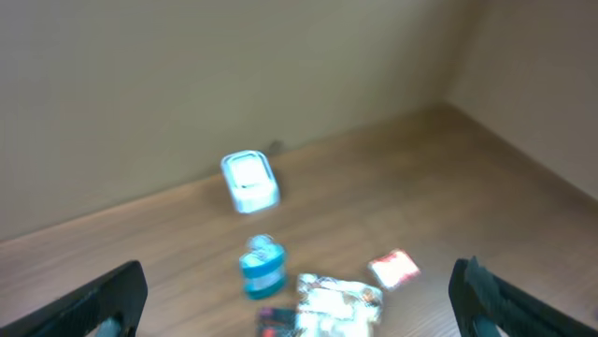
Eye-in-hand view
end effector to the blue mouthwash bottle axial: 30 cm
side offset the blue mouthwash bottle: 6 cm to the left
